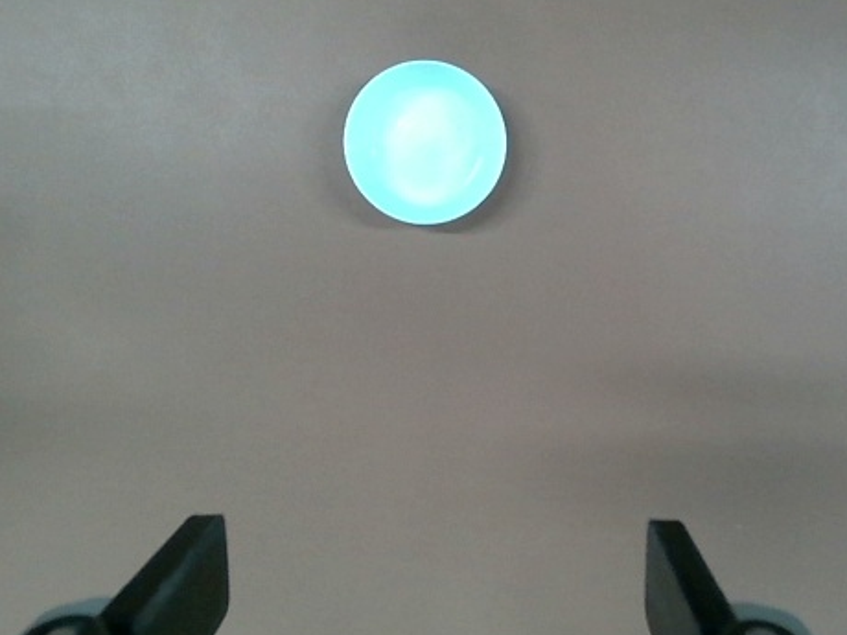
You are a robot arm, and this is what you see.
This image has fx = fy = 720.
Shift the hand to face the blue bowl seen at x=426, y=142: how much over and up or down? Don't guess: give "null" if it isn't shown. Left: 3.6 centimetres; up: 11.9 centimetres.
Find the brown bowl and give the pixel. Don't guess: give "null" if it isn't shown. null
